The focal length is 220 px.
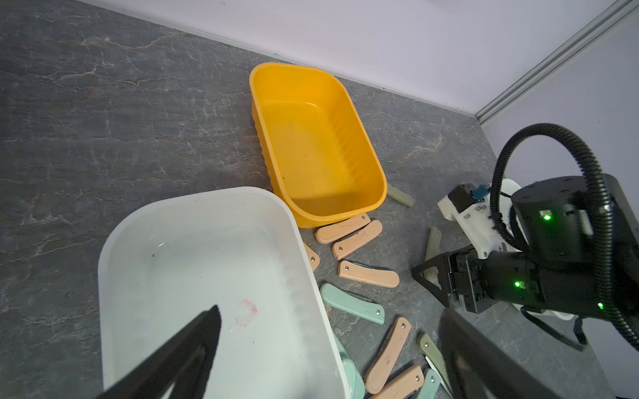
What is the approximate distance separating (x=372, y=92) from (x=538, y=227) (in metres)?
0.43

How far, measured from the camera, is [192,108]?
1.085ft

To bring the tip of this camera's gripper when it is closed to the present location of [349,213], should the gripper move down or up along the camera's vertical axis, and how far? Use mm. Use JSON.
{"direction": "up", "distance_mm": 31}

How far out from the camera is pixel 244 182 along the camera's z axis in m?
0.32

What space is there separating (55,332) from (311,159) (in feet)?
1.07

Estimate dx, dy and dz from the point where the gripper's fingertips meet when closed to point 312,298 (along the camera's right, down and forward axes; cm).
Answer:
(-1.0, 4.9, 13.7)

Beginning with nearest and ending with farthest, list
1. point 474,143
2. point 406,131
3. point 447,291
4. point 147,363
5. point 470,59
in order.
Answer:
point 147,363
point 447,291
point 406,131
point 470,59
point 474,143

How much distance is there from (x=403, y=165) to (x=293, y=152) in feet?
0.79

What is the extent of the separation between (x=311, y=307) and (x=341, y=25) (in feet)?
1.60

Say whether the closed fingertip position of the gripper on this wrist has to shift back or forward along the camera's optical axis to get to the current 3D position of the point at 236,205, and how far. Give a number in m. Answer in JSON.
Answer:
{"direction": "forward", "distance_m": 0.161}

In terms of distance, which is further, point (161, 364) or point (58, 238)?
point (58, 238)

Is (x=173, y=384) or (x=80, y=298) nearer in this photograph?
(x=173, y=384)

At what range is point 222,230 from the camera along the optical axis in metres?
0.27

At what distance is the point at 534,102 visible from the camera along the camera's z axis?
0.64 m

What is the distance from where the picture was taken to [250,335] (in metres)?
0.25

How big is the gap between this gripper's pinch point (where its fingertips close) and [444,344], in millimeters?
50

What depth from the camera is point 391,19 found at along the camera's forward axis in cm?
46.0

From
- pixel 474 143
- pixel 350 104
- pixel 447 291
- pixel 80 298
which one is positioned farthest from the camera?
pixel 474 143

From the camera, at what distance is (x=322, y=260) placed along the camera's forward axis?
315 millimetres

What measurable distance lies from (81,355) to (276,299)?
172mm

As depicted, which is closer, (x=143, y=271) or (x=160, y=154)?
(x=143, y=271)

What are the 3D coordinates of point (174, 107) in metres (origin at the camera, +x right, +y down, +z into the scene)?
(-0.211, -0.119, 0.319)

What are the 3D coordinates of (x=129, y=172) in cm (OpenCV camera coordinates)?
(-22.7, -2.7, 26.4)

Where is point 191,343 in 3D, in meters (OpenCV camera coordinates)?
(-0.045, 0.048, 0.077)

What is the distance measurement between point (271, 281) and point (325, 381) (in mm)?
114

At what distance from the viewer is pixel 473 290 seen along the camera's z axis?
26.3cm

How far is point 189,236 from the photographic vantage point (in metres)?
0.26
